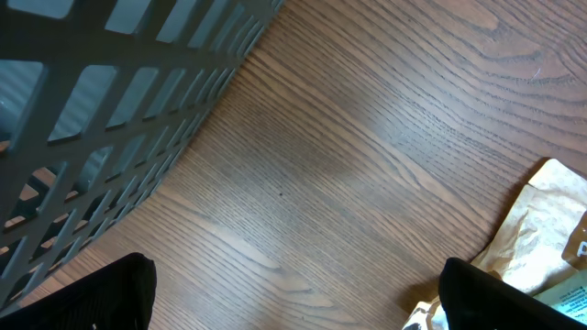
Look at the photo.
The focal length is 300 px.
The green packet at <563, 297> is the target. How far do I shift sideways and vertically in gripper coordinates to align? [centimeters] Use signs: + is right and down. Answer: (+19.8, +11.0)
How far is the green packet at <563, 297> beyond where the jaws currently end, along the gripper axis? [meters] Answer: 0.082
